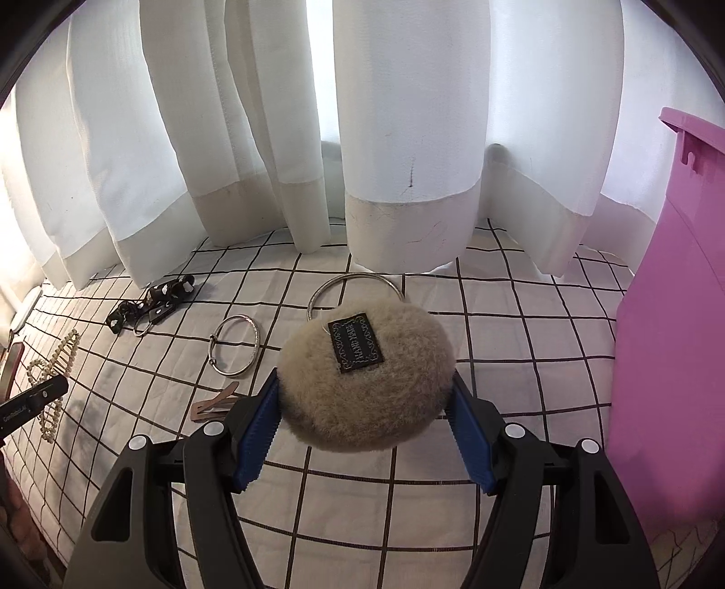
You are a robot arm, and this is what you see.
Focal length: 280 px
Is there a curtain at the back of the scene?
Yes, a white curtain hangs along the back.
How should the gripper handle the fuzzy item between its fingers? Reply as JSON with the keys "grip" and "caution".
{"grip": "Squeeze gently from both sides, since it is soft", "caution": "Avoid snagging the fur or catching the metal ring on other things"}
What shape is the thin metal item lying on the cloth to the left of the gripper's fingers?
It is a round, open ring.
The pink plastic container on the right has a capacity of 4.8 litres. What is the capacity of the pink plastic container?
The pink plastic container has a capacity of 4.8 litres.
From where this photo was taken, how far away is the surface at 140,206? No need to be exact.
Estimated at 19 centimeters.
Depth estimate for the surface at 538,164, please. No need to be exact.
It's roughly 18 centimeters from the lens.
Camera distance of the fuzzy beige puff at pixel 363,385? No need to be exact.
Somewhere near 10 centimeters.
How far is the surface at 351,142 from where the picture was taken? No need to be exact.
Depth: 15 centimeters.
